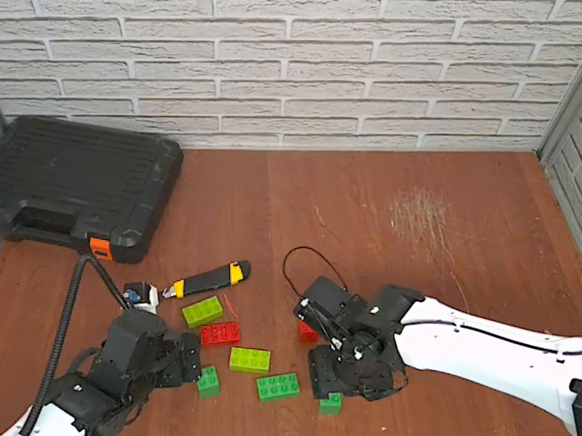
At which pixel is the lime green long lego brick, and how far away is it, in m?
(202, 312), 0.969 m
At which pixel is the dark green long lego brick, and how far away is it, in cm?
(276, 388), 88.6 cm
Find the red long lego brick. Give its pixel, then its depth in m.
(210, 335), 0.940 m
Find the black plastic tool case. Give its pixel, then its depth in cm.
(107, 192), 105.7 cm
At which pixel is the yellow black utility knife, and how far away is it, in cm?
(234, 272), 102.3 cm
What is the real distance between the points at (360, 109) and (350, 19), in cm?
21.6
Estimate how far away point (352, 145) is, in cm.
126.1
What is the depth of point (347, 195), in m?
1.158
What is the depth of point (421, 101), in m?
1.186
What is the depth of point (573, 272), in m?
1.047
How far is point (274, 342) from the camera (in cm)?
95.2
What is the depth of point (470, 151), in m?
1.255
